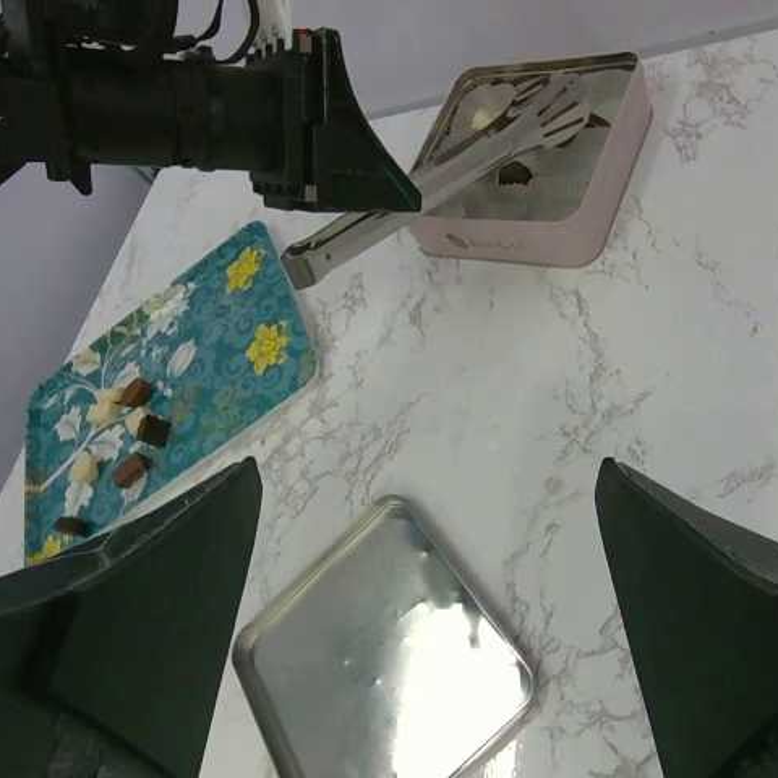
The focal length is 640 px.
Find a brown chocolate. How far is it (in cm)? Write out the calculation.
Pixel: (135, 465)
Edges: (115, 482), (145, 458)
Apparent size = √((145 - 115)² + (482 - 458)²) = 38 px
Physical size ≈ 3.8 cm
Depth = focal length × physical size / apparent size = 640 × 3.8 / 38 = 64.0 cm
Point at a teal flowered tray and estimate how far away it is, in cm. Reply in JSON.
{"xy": [221, 347], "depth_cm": 66.9}
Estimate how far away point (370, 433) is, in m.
0.537
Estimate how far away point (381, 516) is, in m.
0.494
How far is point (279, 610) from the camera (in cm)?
49.6
